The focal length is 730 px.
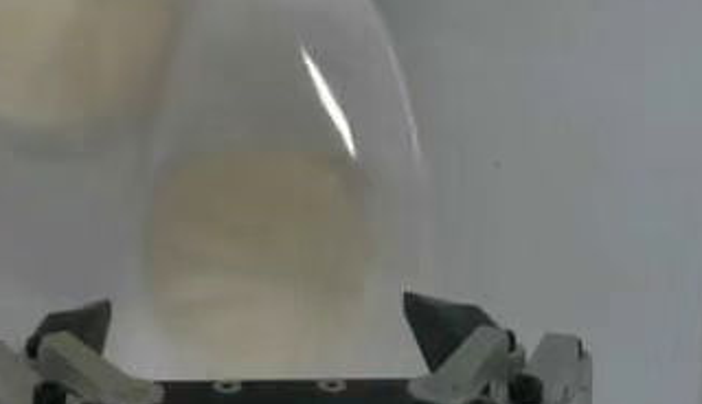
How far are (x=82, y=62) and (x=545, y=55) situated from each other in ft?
0.664

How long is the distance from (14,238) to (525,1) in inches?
9.11

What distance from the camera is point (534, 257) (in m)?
0.335

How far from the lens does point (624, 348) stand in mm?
367

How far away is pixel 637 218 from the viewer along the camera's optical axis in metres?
0.365

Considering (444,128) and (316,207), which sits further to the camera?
(444,128)

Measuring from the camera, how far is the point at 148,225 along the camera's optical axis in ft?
0.784

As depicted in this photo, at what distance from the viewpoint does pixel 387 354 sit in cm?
27.4

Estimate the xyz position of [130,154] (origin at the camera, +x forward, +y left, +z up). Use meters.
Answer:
(0.234, 0.074, 0.016)

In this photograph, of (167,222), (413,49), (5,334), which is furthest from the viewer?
(413,49)

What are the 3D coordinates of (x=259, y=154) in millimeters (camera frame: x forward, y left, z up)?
(253, 32, 17)

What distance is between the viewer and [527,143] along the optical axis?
328mm

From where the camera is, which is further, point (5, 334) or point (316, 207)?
point (316, 207)

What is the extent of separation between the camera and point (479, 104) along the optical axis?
314 mm

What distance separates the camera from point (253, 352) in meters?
0.258

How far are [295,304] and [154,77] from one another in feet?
0.308

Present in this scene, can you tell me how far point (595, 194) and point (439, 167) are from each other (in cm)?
8.7

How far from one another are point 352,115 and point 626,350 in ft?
0.636

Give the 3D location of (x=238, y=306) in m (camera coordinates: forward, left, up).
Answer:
(0.255, 0.040, -0.036)

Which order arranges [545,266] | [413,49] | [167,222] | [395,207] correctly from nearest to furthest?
[167,222] → [395,207] → [413,49] → [545,266]

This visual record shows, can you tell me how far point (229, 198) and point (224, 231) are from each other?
1.2 centimetres

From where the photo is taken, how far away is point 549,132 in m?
0.334

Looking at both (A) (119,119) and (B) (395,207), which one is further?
(B) (395,207)
